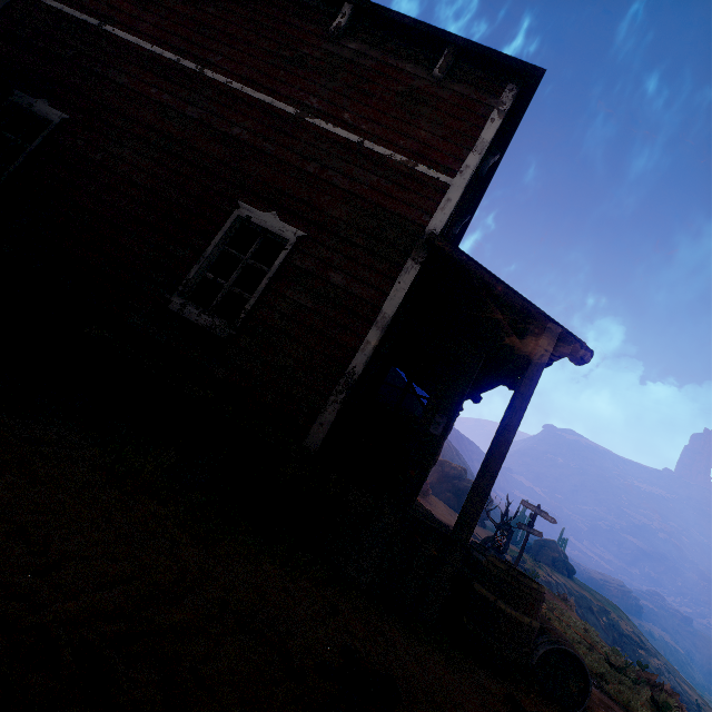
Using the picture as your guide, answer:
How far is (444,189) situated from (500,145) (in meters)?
2.48

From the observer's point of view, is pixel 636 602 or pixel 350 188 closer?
pixel 350 188

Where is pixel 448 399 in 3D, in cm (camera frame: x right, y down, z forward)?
(121, 57, 466)

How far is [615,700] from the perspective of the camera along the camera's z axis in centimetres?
548

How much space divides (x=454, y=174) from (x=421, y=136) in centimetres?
77

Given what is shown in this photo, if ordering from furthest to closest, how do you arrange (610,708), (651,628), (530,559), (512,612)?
(651,628)
(530,559)
(610,708)
(512,612)

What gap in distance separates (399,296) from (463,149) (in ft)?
8.01

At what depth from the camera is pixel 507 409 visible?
4.03 metres

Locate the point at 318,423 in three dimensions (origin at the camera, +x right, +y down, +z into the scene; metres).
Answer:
(-0.43, 0.77, 4.06)

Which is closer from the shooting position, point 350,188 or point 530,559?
point 350,188

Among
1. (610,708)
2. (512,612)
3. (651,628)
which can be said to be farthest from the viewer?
(651,628)

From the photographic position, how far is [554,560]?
42906mm

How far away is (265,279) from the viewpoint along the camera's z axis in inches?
177

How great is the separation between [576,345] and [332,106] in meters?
4.75

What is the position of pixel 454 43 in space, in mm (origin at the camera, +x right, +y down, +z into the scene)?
(1454, -4609, 5258)

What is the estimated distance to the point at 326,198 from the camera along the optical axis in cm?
483

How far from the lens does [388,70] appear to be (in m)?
5.39

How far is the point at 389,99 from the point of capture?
525cm

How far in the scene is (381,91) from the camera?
529cm

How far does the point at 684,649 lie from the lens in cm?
7375

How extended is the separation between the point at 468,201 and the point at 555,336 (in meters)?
4.89

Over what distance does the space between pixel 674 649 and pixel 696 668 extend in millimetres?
8328

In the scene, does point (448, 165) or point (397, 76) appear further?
point (397, 76)
